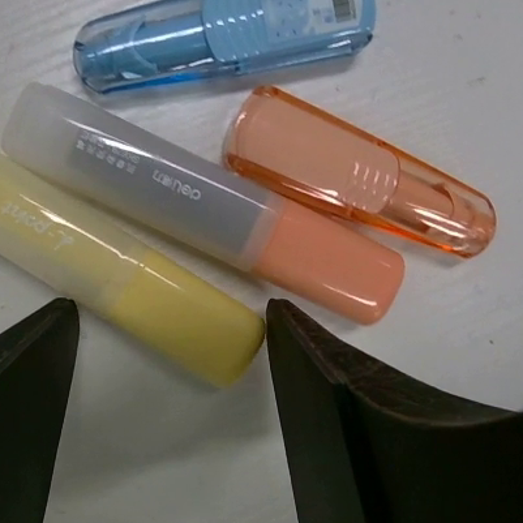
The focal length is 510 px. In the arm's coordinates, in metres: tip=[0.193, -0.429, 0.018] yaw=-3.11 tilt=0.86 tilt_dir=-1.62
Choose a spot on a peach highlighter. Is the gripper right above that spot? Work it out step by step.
Peach highlighter: at (200, 208)
Going straight down, the gripper lands at: (170, 308)
Error right in the image: about 0.008 m
Error up in the image: about 0.029 m
Image right, in the arm's axes = (cos(yaw), sin(yaw)) = (cos(-3.11), sin(-3.11)) = (-1.000, -0.032)
Image up, in the arm's axes = (-sin(yaw), cos(yaw)) = (0.032, -1.000)
Move = error right * image right + error up * image up = 0.008 * (-1.000, -0.032) + 0.029 * (0.032, -1.000) = (-0.007, -0.029) m
Target = tip + move = (0.193, -0.429) + (-0.007, -0.029) = (0.186, -0.458) m
Length of the move = sqrt((-0.007)^2 + (-0.029)^2) = 0.030 m
Lined up (within 0.02 m)? 0.030 >= 0.02, so no
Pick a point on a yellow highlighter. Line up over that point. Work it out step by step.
Yellow highlighter: at (69, 245)
Going straight down, the gripper lands at: (170, 308)
Error right in the image: about -0.027 m
Error up in the image: about 0.019 m
Image right, in the arm's axes = (cos(yaw), sin(yaw)) = (cos(-3.11), sin(-3.11)) = (-1.000, -0.032)
Image up, in the arm's axes = (-sin(yaw), cos(yaw)) = (0.032, -1.000)
Move = error right * image right + error up * image up = -0.027 * (-1.000, -0.032) + 0.019 * (0.032, -1.000) = (0.028, -0.018) m
Target = tip + move = (0.193, -0.429) + (0.028, -0.018) = (0.221, -0.447) m
Length of the move = sqrt(0.028^2 + (-0.018)^2) = 0.033 m
Lined up before moving (within 0.02 m)? 0.033 >= 0.02, so no
